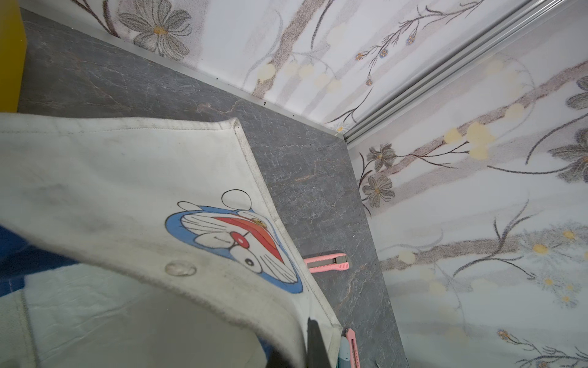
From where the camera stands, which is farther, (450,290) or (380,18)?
(450,290)

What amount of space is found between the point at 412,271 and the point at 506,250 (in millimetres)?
210

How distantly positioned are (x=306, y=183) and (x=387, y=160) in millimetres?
317

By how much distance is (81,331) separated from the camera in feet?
0.613

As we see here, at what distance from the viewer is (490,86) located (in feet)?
1.546

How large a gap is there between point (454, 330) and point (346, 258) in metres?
0.324

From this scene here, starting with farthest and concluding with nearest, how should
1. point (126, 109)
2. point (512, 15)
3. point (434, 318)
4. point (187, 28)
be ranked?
point (434, 318), point (512, 15), point (187, 28), point (126, 109)

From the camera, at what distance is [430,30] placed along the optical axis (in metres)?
0.447

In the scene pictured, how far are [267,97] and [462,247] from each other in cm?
58.7

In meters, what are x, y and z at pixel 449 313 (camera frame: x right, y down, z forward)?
(0.382, 0.312, 0.516)

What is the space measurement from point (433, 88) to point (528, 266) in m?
0.436

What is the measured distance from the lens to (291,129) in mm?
492

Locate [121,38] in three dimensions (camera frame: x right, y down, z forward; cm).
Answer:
(-24.9, -18.9, 28.7)

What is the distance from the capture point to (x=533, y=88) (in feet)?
1.397

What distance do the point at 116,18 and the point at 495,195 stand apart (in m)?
0.763

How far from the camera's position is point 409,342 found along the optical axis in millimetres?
577

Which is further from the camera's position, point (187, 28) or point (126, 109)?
point (187, 28)

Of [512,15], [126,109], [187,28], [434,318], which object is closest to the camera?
[126,109]

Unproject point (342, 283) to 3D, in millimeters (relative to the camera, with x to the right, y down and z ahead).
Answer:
(100, 215, 462)

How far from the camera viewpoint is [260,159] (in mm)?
396

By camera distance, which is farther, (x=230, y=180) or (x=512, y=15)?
(x=512, y=15)

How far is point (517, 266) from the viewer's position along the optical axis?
43.5 cm

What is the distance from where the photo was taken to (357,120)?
0.692 metres
